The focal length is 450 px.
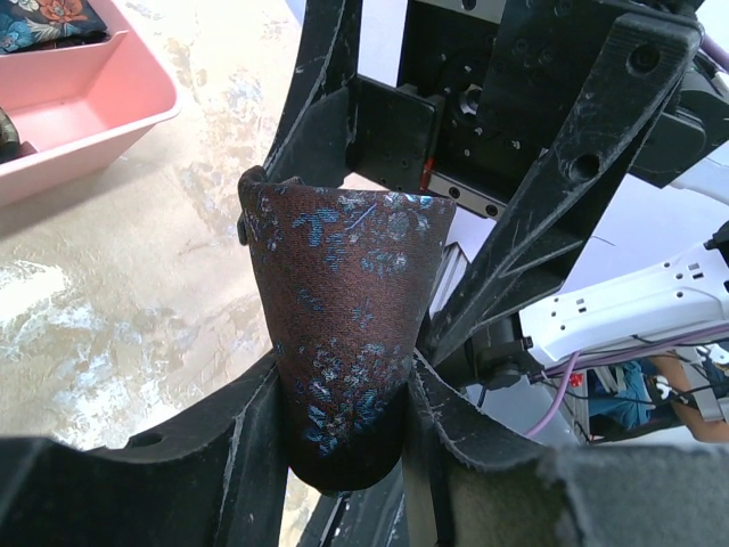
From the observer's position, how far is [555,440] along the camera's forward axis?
2.820 ft

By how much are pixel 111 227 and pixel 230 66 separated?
26.7 cm

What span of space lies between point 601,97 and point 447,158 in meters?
0.092

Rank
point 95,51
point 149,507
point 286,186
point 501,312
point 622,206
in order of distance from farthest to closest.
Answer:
1. point 622,206
2. point 95,51
3. point 501,312
4. point 286,186
5. point 149,507

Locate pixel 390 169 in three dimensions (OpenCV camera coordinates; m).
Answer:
(0.009, -0.054, 0.221)

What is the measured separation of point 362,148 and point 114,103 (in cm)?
22.5

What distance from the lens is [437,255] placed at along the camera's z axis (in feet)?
0.369

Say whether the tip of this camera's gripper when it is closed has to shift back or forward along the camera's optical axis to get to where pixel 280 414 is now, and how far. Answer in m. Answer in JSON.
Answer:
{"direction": "back", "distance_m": 0.038}

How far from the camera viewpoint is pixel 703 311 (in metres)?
0.406

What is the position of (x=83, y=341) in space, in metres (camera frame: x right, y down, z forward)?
(-0.187, 0.041, 0.285)

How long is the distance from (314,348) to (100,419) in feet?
0.808

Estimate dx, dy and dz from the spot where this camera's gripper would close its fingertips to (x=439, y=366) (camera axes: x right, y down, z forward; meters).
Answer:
(0.093, 0.088, 0.413)

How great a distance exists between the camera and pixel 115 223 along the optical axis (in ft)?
1.080

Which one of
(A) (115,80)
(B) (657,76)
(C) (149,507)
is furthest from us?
(A) (115,80)

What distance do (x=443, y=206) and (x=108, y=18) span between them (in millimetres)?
314

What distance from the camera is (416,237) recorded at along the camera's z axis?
101 millimetres

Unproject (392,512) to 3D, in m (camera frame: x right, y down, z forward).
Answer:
(0.021, 0.236, 0.442)

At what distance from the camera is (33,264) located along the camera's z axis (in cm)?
27.7

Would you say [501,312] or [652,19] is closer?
[652,19]

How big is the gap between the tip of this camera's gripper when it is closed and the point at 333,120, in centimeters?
10.8

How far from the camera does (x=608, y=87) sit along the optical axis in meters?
0.130

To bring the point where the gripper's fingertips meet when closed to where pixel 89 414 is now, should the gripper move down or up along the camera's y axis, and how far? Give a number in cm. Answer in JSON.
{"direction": "down", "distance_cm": 6.1}

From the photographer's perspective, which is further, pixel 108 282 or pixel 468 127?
pixel 108 282

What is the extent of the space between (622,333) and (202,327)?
405mm

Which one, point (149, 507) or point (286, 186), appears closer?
point (149, 507)

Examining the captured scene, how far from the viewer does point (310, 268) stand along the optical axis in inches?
3.80

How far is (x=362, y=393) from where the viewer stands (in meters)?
0.105
